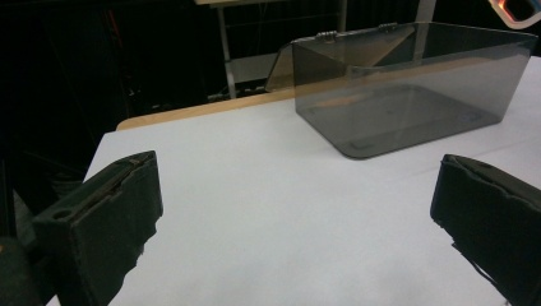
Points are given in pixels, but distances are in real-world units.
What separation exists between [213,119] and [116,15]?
174.3cm

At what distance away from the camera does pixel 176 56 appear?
1.645m

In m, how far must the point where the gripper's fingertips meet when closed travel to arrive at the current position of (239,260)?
0.117

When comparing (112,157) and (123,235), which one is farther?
(112,157)

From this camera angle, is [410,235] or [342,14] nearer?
[410,235]

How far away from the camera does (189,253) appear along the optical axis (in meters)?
0.210

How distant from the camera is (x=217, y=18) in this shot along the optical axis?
1575 millimetres

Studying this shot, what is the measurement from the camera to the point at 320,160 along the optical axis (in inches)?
11.92

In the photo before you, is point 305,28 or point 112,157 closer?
point 112,157

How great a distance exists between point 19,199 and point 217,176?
4.531 ft

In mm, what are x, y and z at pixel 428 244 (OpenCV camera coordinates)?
(115, 66, 200)

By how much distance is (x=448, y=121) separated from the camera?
30.8 centimetres

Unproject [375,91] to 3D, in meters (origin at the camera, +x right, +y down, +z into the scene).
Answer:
(0.098, -0.058, 0.256)

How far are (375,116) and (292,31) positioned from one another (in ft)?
5.838

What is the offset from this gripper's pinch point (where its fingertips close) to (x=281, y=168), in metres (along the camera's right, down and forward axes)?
(0.002, 0.009, 0.181)

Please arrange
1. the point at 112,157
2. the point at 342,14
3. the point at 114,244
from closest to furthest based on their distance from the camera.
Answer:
the point at 114,244
the point at 112,157
the point at 342,14

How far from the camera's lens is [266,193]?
0.263 meters

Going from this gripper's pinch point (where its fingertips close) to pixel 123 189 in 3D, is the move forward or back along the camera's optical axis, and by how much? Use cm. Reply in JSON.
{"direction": "back", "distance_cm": 4.4}

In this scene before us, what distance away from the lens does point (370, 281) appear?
0.180 meters

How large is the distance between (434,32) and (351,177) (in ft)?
0.978

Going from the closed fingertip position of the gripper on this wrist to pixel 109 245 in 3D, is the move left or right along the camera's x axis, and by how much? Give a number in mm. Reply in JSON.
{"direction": "left", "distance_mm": 47}

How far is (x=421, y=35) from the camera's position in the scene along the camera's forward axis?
42.8 centimetres

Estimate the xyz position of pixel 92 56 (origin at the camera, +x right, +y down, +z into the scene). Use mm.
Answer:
(-775, -421, 1195)

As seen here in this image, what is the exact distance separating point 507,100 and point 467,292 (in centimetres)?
26.2

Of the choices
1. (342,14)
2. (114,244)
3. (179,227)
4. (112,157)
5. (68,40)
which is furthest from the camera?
(342,14)

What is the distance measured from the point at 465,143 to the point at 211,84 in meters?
1.615

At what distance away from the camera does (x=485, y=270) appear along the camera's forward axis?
0.242 feet
